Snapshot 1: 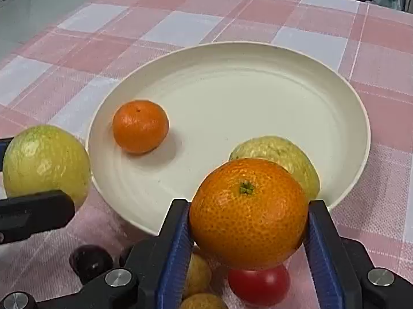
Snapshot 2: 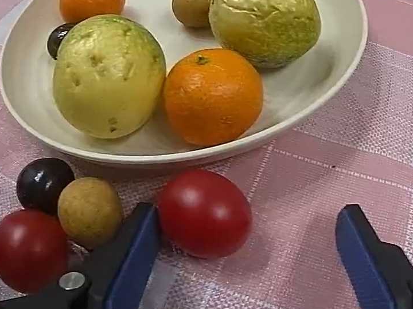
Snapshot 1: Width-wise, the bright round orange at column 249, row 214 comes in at 0.037 metres.
